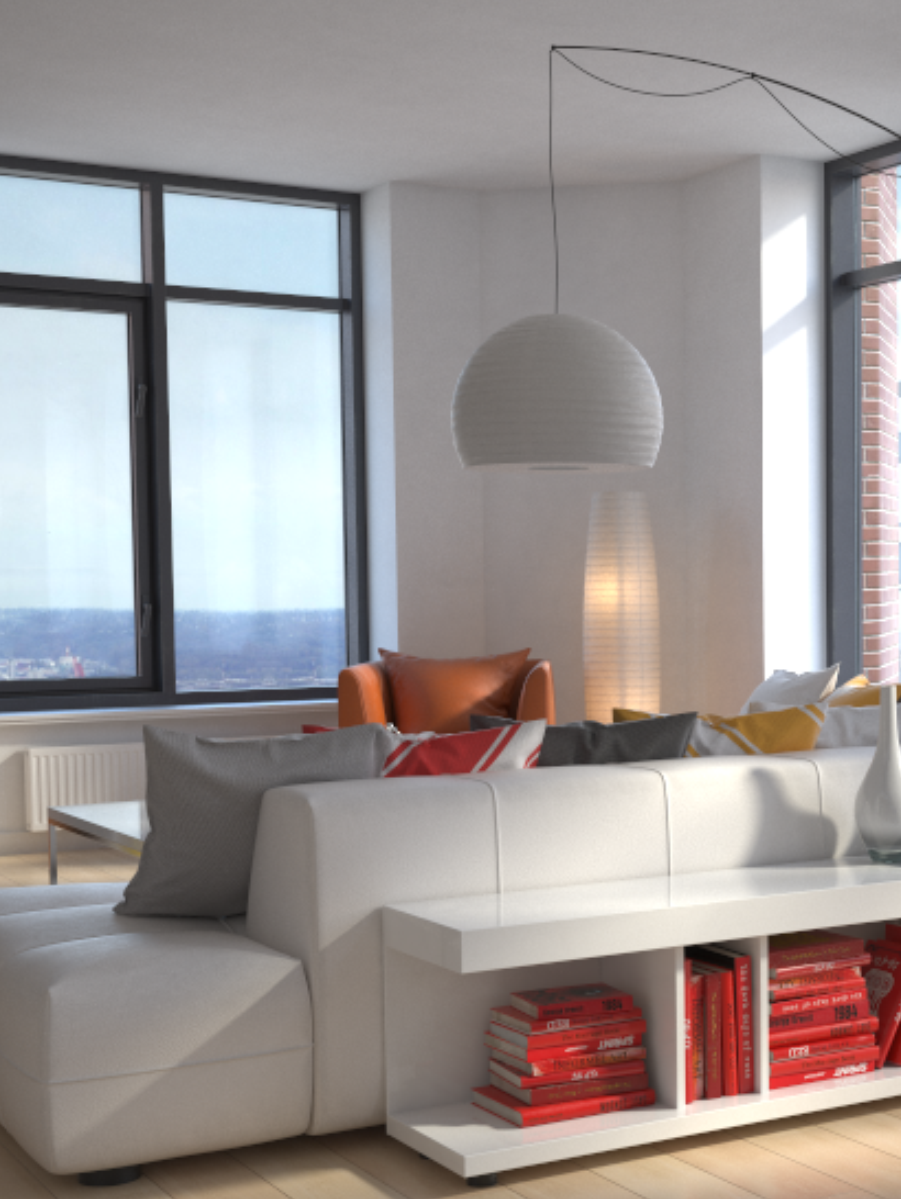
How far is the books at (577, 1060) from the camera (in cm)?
395.3
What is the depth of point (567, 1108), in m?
3.927
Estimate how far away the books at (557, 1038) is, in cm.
394.9
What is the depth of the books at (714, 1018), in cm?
407.0
